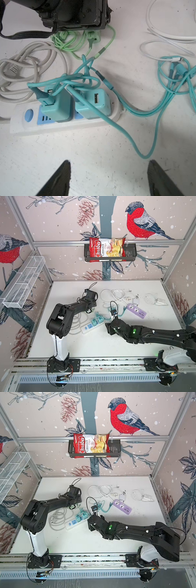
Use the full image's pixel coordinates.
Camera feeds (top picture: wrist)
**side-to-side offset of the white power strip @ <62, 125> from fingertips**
73 millimeters left

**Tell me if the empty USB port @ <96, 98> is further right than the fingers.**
Nope

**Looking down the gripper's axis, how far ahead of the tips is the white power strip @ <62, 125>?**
99 millimeters

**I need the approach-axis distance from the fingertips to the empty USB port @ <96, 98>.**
80 millimeters

